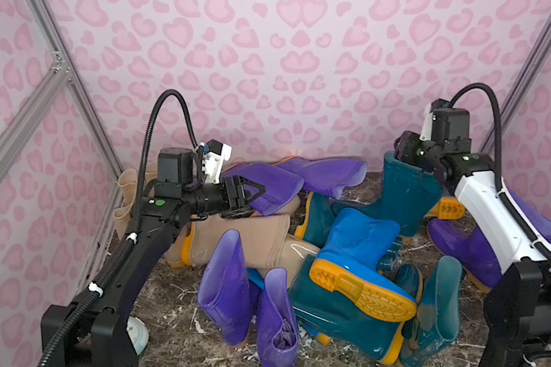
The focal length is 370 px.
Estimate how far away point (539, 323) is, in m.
0.512
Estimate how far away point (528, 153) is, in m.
1.033
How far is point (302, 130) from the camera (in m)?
1.152
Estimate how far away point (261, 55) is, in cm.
97.7
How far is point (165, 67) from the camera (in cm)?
98.9
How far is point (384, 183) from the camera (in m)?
0.922
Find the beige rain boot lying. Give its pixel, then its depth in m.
(268, 242), 0.944 m
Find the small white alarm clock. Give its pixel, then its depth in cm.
(137, 330), 86.9 cm
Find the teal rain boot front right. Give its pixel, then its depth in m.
(439, 302), 0.653 m
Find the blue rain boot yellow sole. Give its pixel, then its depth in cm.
(353, 240), 92.4 cm
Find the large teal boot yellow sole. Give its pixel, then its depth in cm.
(376, 335), 81.7 cm
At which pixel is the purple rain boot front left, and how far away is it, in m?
(229, 300), 0.681 m
